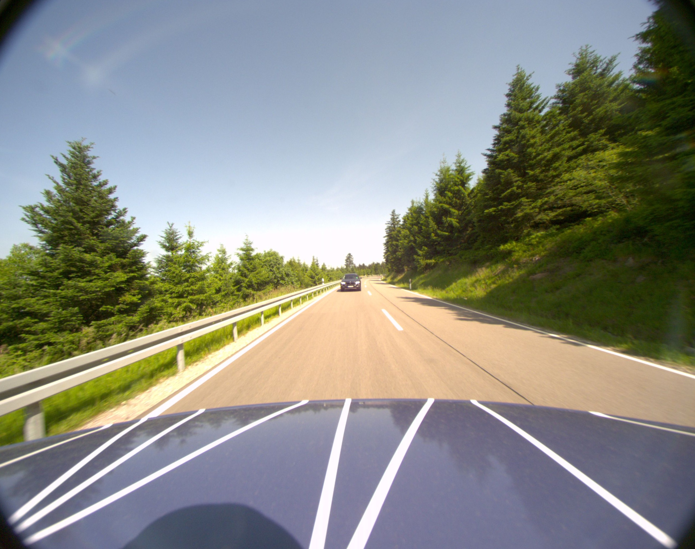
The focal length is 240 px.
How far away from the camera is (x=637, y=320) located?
21.0 ft

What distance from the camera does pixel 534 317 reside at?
9.40 m

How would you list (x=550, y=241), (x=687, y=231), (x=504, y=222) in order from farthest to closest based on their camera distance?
1. (x=504, y=222)
2. (x=550, y=241)
3. (x=687, y=231)

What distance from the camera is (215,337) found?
5.41m

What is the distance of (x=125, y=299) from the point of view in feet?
34.0

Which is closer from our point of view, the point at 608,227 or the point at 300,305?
the point at 608,227

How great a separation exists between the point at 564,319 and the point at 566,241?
501cm

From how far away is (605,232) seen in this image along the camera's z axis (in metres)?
9.64

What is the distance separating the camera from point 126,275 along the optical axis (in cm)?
1109

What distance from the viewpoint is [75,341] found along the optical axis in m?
8.42

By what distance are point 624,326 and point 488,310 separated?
4329 millimetres

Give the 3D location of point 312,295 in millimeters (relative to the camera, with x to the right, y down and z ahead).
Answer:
(-2848, 1398, 18907)

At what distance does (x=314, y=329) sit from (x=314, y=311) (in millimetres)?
3741

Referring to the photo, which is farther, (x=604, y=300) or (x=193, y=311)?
(x=193, y=311)

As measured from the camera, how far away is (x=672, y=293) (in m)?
6.40

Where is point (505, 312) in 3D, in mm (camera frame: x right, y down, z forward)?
(7190, 1597, 11189)

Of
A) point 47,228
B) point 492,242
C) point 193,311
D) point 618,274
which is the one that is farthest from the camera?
point 492,242

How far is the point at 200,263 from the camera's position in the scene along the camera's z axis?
17.6m

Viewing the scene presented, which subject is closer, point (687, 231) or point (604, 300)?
point (687, 231)

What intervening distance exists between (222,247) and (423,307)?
20.1 m

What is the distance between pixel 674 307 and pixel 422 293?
13575mm

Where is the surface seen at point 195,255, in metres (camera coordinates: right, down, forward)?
(-10.90, -1.57, 17.36)

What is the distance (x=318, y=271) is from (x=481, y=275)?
3647 centimetres
